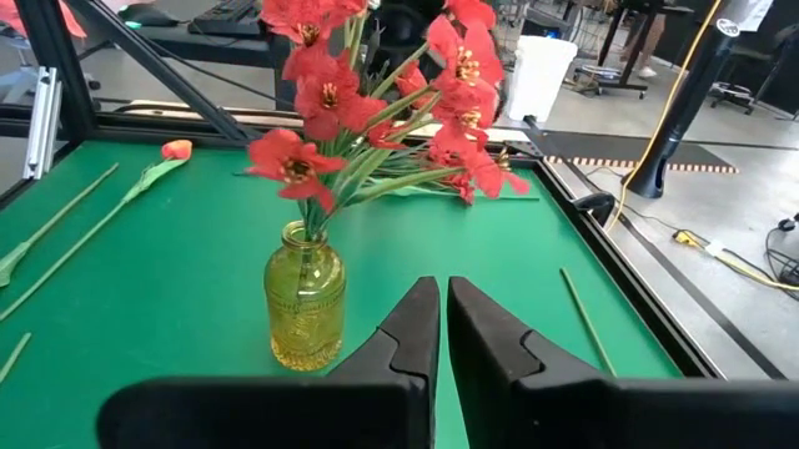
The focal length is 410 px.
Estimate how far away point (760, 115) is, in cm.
470.3
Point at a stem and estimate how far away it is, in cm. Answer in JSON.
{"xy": [93, 231], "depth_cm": 44.8}
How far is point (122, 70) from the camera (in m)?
3.155
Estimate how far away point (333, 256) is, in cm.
32.0
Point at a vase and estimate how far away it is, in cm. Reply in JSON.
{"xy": [303, 273], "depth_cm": 29.3}
